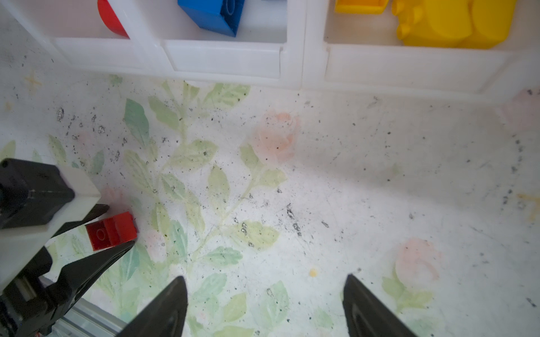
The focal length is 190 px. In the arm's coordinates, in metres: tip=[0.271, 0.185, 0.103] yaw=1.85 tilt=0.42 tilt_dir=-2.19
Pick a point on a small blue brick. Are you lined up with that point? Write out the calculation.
Small blue brick: pixel (214, 14)
Going straight down, the gripper lands at: (293, 215)
Offset right in the image ≈ -0.058 m
Offset up in the image ≈ 0.157 m
Image right, in the arm's axes = (cos(yaw), sin(yaw)) = (cos(1.85), sin(1.85)) = (-0.276, 0.961)
Image up, in the arm's axes = (-sin(yaw), cos(yaw)) = (-0.961, -0.276)
Move = offset right × image right + offset up × image up = -0.058 × (-0.276, 0.961) + 0.157 × (-0.961, -0.276) = (-0.135, -0.099) m
Target = tip + move = (0.271, 0.185) + (-0.135, -0.099) = (0.136, 0.086) m
Distance to move = √((-0.135)² + (-0.099)²) = 0.167 m
Lined up (within 0.02 m)? 0.167 ≥ 0.02, so no
